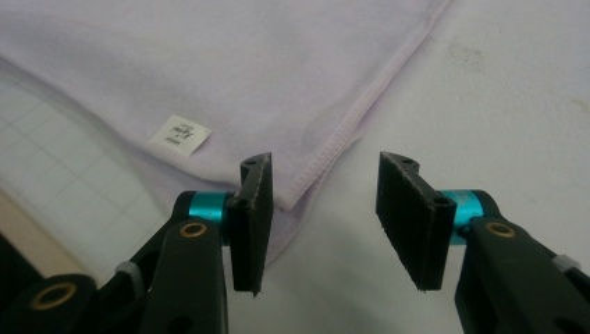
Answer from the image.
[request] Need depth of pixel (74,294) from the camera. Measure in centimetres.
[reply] About 5 cm
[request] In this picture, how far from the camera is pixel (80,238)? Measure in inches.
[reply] About 5 in
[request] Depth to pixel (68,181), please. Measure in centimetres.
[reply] About 16 cm
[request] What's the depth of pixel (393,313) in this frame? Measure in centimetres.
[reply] About 11 cm
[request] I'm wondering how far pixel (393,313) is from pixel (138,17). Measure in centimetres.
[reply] About 28 cm
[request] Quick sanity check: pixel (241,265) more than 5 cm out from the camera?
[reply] Yes
